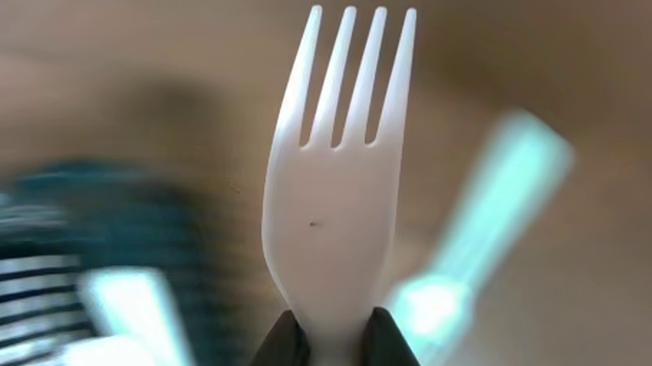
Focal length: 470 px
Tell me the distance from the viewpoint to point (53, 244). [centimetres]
29.3 cm.

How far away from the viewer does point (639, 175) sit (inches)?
10.0 in.

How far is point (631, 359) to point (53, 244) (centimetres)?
34.1 cm.

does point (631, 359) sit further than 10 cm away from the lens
Yes.

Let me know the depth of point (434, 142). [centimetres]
28.3 cm.

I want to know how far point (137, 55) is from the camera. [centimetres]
34.0 cm.

